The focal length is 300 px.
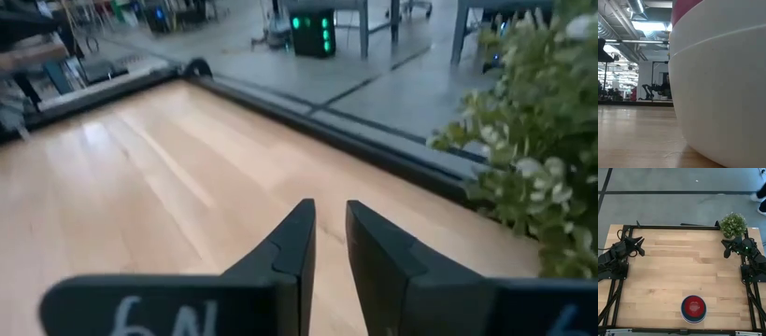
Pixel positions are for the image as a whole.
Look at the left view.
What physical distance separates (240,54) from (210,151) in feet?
15.972

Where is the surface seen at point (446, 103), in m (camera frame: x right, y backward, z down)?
(1.194, -2.399, -0.513)

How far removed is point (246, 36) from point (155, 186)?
567.3 centimetres

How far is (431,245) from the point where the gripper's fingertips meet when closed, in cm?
16.7

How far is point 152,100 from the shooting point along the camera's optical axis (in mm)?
627

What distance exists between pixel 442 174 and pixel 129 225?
0.320 meters

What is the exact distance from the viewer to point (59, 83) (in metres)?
1.986

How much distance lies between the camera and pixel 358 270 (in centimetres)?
8.9

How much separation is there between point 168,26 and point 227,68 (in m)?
2.986

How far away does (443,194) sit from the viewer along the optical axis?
0.926 ft

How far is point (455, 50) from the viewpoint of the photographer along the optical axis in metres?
2.933

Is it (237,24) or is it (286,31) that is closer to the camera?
(286,31)

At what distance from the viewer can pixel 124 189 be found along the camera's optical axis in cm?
36.9

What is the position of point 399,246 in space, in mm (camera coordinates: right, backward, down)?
(24, -72, 19)

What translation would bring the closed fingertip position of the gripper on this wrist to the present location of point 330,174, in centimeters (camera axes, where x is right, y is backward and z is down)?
(2.5, -22.2, -1.1)

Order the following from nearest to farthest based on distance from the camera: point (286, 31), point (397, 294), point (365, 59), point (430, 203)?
point (397, 294), point (430, 203), point (365, 59), point (286, 31)

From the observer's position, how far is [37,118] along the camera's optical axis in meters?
0.591

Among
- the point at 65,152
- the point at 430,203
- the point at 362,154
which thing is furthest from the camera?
the point at 65,152

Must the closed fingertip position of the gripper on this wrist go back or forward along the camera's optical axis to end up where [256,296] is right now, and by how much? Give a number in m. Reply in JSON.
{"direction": "back", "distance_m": 0.069}

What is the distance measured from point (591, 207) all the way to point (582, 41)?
2.16 inches

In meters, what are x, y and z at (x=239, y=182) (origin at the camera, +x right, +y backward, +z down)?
(-0.067, -0.345, 0.017)

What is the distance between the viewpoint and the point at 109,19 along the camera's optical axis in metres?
6.219

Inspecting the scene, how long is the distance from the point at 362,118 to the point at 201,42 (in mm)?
4347

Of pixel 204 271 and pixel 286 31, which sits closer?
pixel 204 271

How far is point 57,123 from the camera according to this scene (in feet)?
1.958

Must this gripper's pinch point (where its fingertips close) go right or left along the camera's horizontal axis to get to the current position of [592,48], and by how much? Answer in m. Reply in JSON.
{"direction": "right", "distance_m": 0.074}

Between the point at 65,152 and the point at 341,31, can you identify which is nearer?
the point at 65,152
